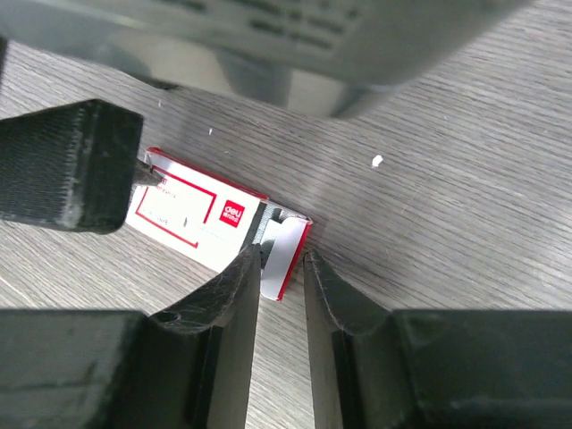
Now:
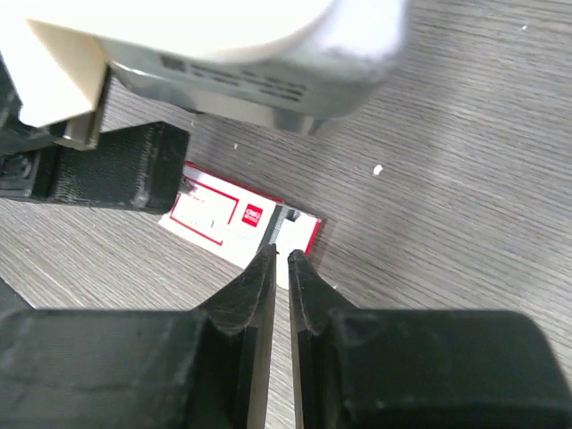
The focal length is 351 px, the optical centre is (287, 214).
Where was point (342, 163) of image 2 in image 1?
[336, 152]
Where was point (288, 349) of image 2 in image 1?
[274, 362]
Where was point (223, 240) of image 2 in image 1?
[199, 242]
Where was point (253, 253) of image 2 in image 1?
[233, 256]
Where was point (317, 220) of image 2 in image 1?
[308, 220]
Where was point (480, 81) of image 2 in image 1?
[500, 56]
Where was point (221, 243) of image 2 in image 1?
[196, 245]
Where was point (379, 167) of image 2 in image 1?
[379, 158]
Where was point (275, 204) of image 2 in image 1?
[259, 201]
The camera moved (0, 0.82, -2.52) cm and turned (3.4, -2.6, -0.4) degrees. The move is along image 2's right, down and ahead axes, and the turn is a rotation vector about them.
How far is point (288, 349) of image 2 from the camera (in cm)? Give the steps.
Same point in image 1: (274, 362)
Lens distortion: small
Without the rotation = (274, 362) rotated by (-3.4, 2.6, 0.4) degrees = (289, 387)
Parallax in y = 387 − 349 = 38 px
Pixels from centre = 387 − 214 = 173 px
Depth = (focal length × move down − pixels from centre × move ahead) ÷ parallax = (351 × 0.82 − 173 × (-2.52)) ÷ 38 = (287.82 − (-435.96)) ÷ 38 = 723.78 ÷ 38 = 19.0 cm
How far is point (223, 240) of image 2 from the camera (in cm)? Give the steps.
Same point in image 1: (199, 242)
Lens distortion: small
Without the rotation = (199, 242) rotated by (-3.4, 2.6, 0.4) degrees = (215, 262)
Parallax in y = 262 − 240 = 22 px
Pixels from centre = 262 − 214 = 48 px
Depth = (focal length × move down − pixels from centre × move ahead) ÷ parallax = (351 × 0.82 − 48 × (-2.52)) ÷ 22 = (287.82 − (-120.96)) ÷ 22 = 408.78 ÷ 22 = 18.6 cm
